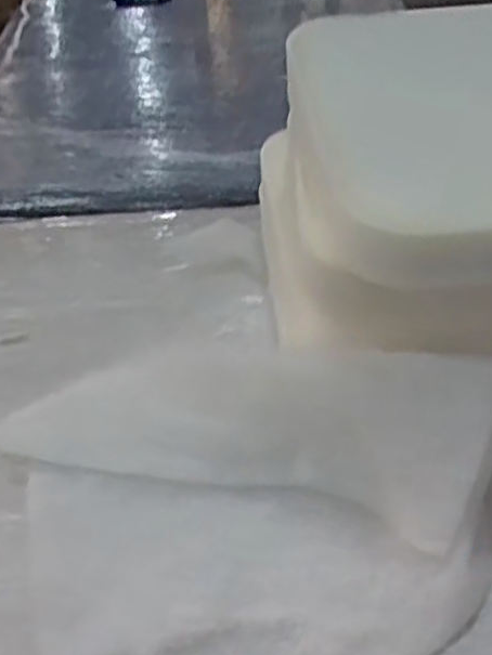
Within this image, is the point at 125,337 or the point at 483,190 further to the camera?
the point at 483,190

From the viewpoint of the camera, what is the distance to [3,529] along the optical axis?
80.4 cm

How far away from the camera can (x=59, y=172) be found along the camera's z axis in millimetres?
1347

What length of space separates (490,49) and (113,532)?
0.752 m

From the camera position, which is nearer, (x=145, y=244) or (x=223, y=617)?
(x=223, y=617)

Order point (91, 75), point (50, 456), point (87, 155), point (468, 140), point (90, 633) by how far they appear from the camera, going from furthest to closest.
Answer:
1. point (91, 75)
2. point (87, 155)
3. point (468, 140)
4. point (50, 456)
5. point (90, 633)

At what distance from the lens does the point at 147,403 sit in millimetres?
811

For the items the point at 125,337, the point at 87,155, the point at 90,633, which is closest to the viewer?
the point at 90,633

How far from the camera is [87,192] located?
4.044 ft

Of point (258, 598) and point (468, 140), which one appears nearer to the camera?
point (258, 598)

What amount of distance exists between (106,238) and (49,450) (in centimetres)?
40.1

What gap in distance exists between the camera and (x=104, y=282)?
3.516ft

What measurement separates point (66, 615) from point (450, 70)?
83.7 cm

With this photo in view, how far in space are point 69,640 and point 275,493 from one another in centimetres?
22.9

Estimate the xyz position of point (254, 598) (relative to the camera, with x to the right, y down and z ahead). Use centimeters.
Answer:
(0.8, 24.8, 71.0)

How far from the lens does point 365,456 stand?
73.1cm

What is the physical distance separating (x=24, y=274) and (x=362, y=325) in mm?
542

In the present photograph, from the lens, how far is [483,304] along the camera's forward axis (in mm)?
707

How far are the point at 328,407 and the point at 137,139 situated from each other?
28.01 inches

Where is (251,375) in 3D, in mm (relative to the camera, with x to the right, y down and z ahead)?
(6, 47, 771)

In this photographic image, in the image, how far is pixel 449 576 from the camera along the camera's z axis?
2.242 ft

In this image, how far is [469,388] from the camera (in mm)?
726

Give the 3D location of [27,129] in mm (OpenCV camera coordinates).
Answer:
(-373, -339, 1410)
